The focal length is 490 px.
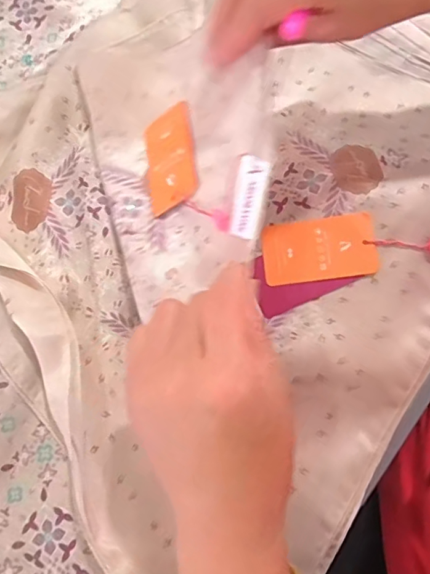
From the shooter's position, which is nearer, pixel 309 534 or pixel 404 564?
pixel 309 534

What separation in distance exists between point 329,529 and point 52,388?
0.20m

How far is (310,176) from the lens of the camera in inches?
14.29

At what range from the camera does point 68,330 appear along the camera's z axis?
35.0 cm

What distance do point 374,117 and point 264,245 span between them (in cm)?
13.6

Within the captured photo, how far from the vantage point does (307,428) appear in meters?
0.34

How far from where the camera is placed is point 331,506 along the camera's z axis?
1.085 ft

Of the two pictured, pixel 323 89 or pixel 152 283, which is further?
pixel 323 89

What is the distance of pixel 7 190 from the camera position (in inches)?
15.36

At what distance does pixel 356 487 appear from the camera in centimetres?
33.6

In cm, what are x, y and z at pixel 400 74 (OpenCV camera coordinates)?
(15.1, -17.3, 38.3)

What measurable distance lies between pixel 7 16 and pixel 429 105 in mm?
374

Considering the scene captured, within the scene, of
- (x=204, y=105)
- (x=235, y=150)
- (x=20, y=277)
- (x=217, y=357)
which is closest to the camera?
(x=217, y=357)

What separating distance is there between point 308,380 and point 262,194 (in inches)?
5.55

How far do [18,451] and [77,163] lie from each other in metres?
0.22

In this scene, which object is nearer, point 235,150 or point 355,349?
point 235,150

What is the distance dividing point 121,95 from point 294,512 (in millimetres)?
326

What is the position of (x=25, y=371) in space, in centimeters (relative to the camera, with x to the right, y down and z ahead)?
(-13.5, 6.0, 36.0)

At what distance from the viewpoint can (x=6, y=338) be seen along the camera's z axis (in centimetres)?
36.5

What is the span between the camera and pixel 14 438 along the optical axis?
357 millimetres

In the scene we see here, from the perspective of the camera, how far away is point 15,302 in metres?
0.36

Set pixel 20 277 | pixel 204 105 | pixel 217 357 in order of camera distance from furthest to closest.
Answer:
pixel 20 277
pixel 204 105
pixel 217 357

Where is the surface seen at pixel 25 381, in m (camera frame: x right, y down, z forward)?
(-0.135, 0.067, 0.360)
